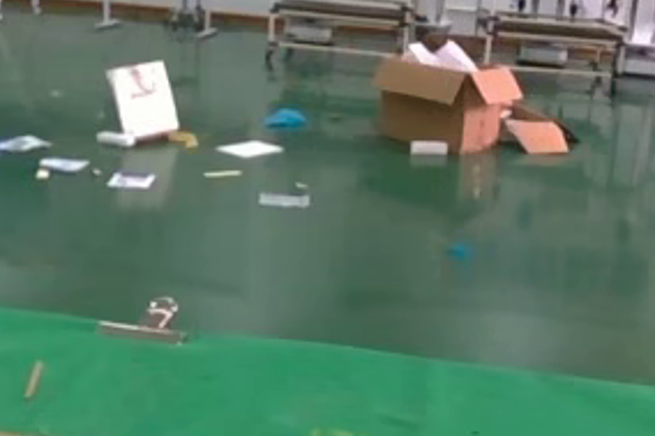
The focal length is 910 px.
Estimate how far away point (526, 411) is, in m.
0.70
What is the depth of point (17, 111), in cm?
427.6
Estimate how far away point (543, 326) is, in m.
2.62
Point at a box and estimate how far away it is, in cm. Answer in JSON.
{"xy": [430, 102], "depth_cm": 432.5}
